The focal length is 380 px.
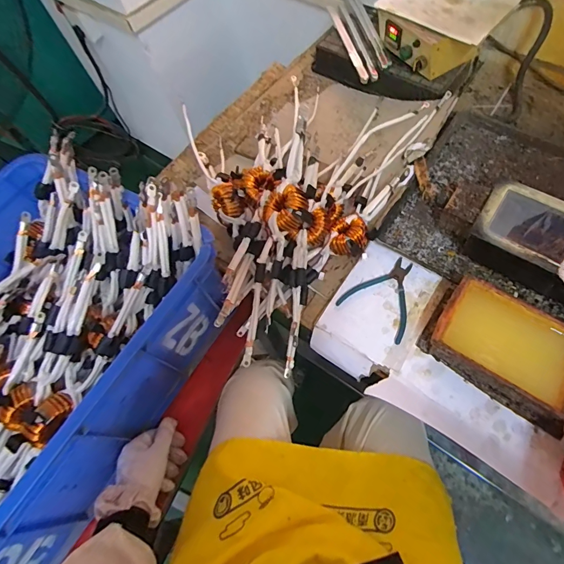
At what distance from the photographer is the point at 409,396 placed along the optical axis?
54.7 cm

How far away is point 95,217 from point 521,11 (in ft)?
3.201

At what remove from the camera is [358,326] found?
62.5 cm

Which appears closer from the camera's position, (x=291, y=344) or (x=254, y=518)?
(x=254, y=518)

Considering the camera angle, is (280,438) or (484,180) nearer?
(280,438)

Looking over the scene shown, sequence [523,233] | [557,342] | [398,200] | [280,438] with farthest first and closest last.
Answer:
[398,200] → [280,438] → [523,233] → [557,342]

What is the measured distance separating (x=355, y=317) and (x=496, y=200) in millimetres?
311

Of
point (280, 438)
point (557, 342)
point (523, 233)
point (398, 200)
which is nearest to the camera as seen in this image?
point (557, 342)

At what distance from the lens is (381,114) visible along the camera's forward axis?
84.5cm

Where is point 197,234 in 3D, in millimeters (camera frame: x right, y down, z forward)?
(-120, -73, 594)

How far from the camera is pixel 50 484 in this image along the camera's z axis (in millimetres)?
526

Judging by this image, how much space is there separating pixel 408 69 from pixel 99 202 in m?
0.710

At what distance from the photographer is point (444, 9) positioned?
748mm

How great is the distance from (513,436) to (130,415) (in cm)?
57.3

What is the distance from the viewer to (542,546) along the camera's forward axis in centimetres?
107.5

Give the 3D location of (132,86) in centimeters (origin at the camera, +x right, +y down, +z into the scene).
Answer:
(-53.1, -72.3, 145.4)

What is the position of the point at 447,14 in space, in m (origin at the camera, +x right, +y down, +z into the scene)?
(0.356, -0.574, 0.738)

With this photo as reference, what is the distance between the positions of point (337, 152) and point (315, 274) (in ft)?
1.069

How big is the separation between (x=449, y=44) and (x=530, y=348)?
2.106 ft

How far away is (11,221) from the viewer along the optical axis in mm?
743

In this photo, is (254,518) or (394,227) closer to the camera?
(254,518)

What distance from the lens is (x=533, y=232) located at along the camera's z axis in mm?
549

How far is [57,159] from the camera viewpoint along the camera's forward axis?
2.118 ft
